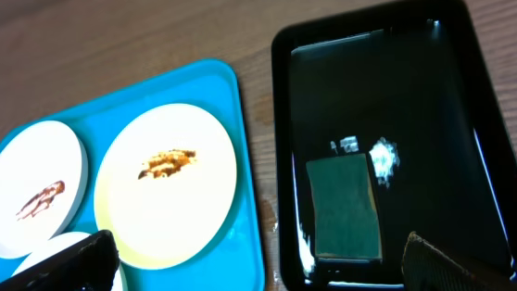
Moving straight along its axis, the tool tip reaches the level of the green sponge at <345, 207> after 15.7cm.
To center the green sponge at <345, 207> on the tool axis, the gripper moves 8.0cm right and 10.4cm down.
